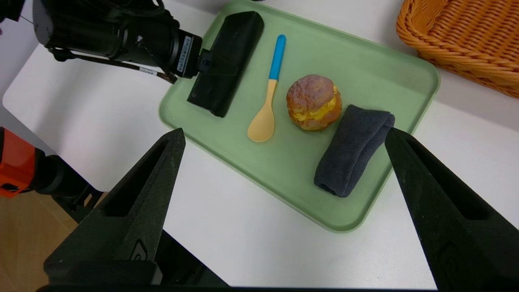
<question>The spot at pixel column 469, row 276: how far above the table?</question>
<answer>Its height is 297 millimeters.</answer>
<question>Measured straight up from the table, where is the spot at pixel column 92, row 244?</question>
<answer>It's 327 millimeters up.</answer>
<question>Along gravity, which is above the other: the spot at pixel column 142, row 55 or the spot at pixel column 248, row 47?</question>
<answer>It's the spot at pixel column 142, row 55.</answer>
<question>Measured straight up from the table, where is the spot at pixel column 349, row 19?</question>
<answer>Its height is 0 millimeters.</answer>
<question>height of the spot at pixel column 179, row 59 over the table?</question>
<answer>Its height is 143 millimeters.</answer>
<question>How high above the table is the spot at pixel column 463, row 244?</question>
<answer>It's 297 millimeters up.</answer>
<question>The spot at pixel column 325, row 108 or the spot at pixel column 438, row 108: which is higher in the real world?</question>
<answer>The spot at pixel column 325, row 108 is higher.</answer>
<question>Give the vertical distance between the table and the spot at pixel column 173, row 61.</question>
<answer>It's 145 millimeters up.</answer>
